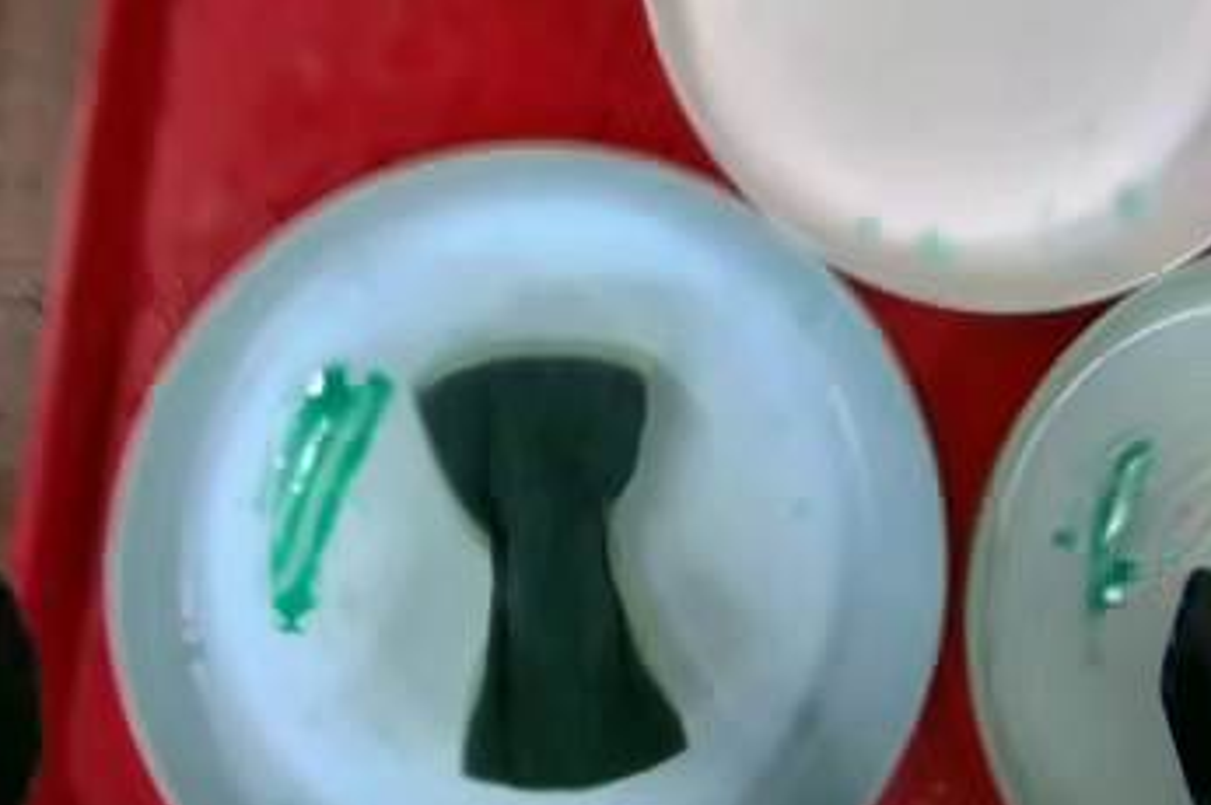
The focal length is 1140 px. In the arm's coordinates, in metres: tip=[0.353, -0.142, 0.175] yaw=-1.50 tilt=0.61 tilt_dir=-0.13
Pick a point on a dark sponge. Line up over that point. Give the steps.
Dark sponge: pixel (551, 565)
Going straight down, the gripper lands at: (499, 487)
Offset right in the picture ≈ 0.011 m
Offset up in the picture ≈ -0.016 m
Picture right, in the arm's axes = (cos(yaw), sin(yaw)) = (cos(-1.50), sin(-1.50)) = (0.071, -0.997)
Picture up, in the arm's axes = (-sin(yaw), cos(yaw)) = (0.997, 0.071)
Move = offset right · picture right + offset up · picture up = 0.011 · (0.071, -0.997) + (-0.016) · (0.997, 0.071) = (-0.015, -0.012) m
Goal = tip + move = (0.353, -0.142) + (-0.015, -0.012) = (0.338, -0.154) m
Distance to move = √((-0.015)² + (-0.012)²) = 0.019 m
Lined up to begin with (within 0.02 m)? 0.019 < 0.02, so yes
